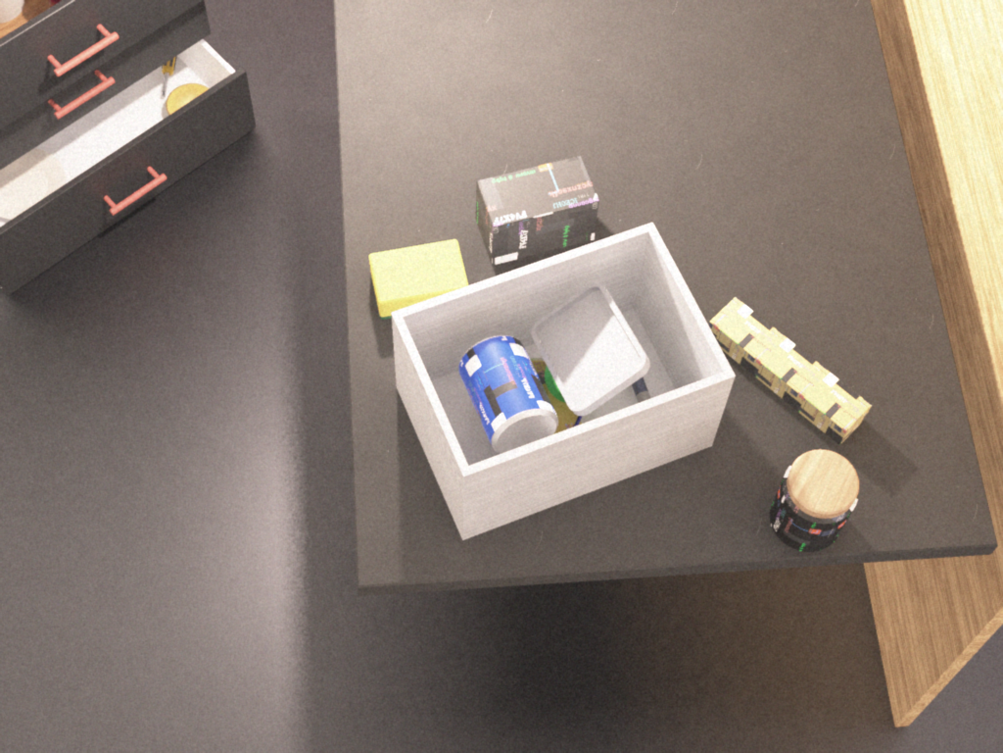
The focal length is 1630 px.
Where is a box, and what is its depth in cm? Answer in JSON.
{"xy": [536, 210], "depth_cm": 185.5}
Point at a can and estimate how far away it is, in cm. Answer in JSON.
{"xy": [506, 393], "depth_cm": 166.3}
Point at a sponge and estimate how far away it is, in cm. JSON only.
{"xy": [415, 275], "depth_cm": 186.1}
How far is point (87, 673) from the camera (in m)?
2.408
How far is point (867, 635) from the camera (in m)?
2.467
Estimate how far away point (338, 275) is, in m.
2.734
